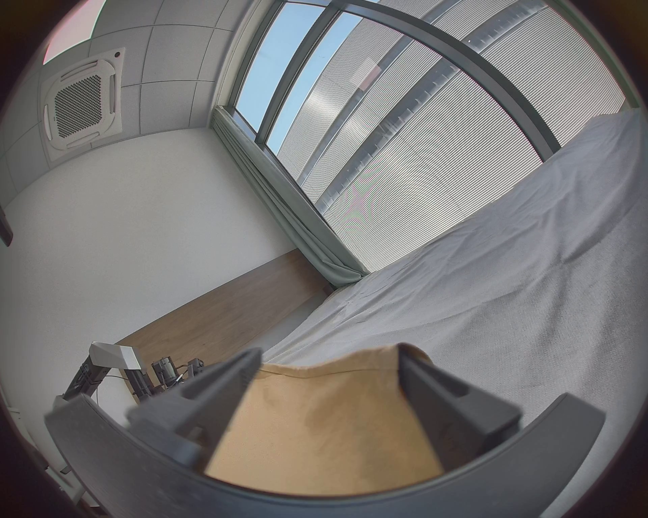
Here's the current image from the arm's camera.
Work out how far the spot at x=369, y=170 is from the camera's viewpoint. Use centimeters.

About 98.6 cm

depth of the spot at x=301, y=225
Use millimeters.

About 1294 mm

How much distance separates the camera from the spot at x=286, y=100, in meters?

About 1.189 m

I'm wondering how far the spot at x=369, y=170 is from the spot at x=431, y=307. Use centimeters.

About 93.6 cm

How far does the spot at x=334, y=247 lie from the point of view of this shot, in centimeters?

About 123.7 cm

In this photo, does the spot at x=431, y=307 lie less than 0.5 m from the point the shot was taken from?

Yep

